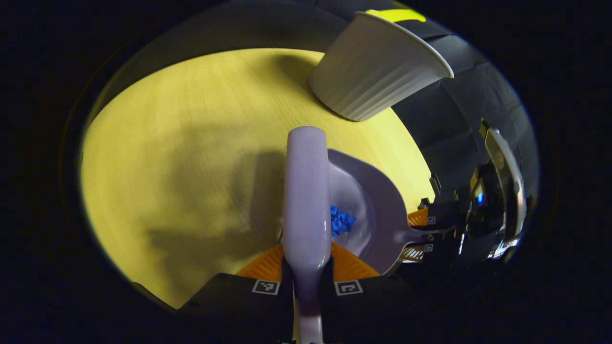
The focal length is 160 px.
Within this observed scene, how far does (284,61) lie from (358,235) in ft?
1.404

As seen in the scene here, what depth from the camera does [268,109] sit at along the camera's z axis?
8.28 inches

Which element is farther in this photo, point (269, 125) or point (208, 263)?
point (269, 125)

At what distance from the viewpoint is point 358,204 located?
21.6cm

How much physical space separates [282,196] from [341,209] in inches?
3.26

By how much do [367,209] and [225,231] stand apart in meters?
0.203

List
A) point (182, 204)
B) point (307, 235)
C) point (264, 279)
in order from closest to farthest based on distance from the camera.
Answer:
point (264, 279) → point (307, 235) → point (182, 204)

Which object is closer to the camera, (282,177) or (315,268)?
(315,268)

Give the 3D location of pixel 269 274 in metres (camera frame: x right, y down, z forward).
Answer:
(-0.024, 0.075, 0.080)

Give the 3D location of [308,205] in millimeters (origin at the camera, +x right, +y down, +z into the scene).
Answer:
(2, 25, 110)

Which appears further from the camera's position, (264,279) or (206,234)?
(206,234)

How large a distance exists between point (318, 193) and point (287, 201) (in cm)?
2.4

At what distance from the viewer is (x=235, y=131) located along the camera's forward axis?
18.1cm

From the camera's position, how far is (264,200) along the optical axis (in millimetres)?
175

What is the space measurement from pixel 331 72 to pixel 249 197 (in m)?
0.243

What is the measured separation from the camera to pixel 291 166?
12.6 cm

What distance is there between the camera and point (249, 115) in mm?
195

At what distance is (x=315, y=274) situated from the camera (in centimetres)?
9.0

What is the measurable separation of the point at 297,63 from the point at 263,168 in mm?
310

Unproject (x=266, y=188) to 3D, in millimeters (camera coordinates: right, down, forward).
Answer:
(-48, 17, 181)

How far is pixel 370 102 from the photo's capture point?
0.209 metres

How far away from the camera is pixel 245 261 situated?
0.473 ft

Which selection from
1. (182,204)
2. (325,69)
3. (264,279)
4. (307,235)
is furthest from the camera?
(325,69)
